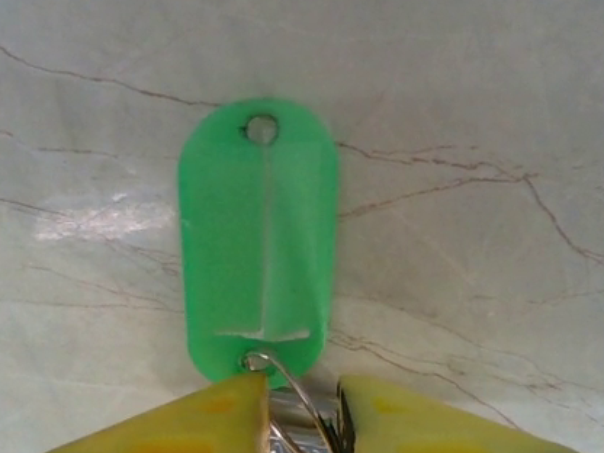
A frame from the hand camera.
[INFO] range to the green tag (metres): 0.078
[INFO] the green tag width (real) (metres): 0.023
